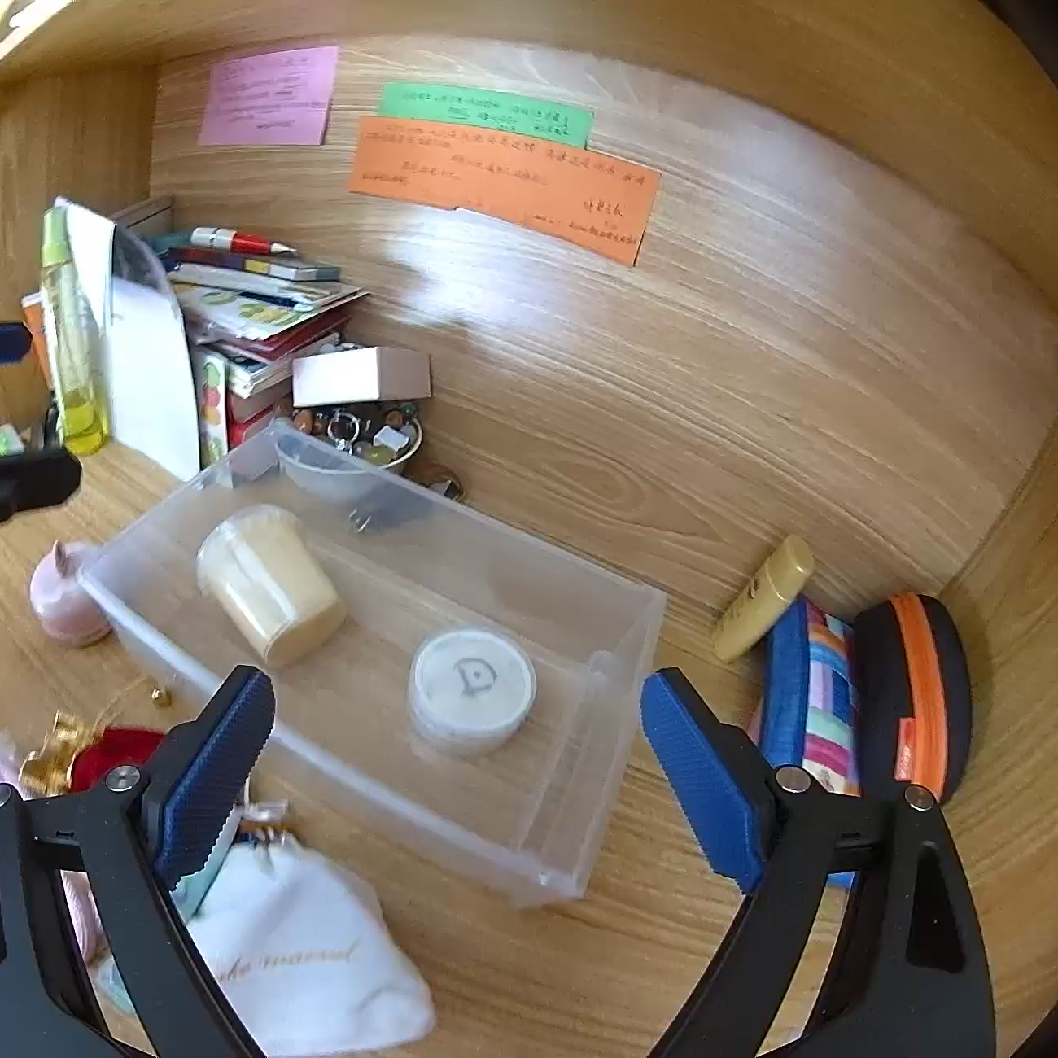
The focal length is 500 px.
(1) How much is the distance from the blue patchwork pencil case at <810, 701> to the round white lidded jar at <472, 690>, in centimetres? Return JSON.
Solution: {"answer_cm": 19.8}
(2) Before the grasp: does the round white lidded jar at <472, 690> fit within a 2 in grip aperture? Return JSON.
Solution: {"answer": false}
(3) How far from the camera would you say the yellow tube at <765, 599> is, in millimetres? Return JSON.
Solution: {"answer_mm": 280}
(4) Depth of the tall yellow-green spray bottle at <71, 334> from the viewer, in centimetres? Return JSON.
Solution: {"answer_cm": 29.0}
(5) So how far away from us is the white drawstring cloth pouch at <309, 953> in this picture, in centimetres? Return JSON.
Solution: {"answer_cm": 13.4}
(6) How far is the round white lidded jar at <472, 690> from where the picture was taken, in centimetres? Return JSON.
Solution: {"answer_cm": 24.1}
